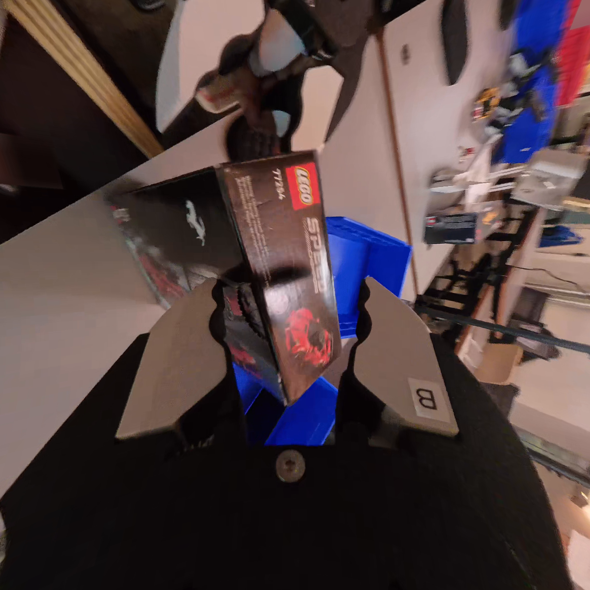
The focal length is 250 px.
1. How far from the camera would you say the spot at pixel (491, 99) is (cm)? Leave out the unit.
84
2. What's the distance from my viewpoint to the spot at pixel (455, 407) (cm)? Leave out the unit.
7
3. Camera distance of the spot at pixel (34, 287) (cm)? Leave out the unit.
26
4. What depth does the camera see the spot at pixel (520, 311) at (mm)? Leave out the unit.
2708
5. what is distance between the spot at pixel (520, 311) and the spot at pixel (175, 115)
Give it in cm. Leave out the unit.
362
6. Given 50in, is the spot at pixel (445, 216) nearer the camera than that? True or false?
True
